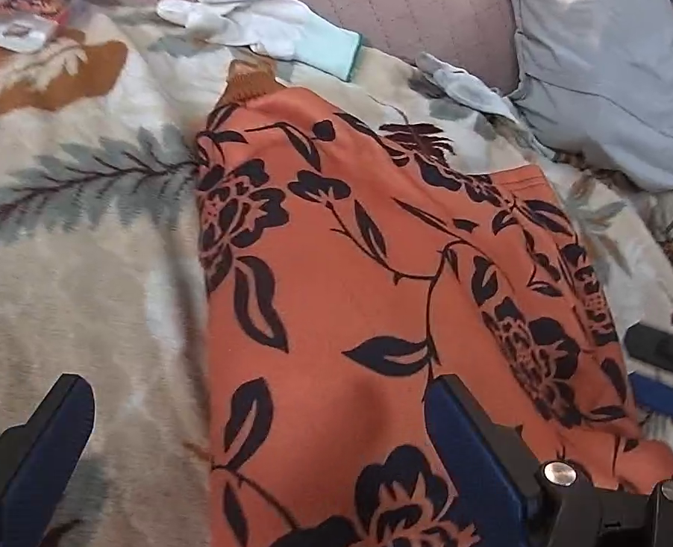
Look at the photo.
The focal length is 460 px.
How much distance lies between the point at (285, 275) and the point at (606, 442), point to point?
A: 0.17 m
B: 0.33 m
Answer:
A
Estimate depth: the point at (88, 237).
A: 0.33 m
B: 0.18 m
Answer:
B
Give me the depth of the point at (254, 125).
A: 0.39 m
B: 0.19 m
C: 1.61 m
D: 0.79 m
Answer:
B
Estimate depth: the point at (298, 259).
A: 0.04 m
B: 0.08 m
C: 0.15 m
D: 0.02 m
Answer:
C
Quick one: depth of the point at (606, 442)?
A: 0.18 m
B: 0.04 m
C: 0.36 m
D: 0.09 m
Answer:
A
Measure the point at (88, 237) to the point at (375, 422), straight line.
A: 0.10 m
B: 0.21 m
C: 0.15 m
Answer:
C
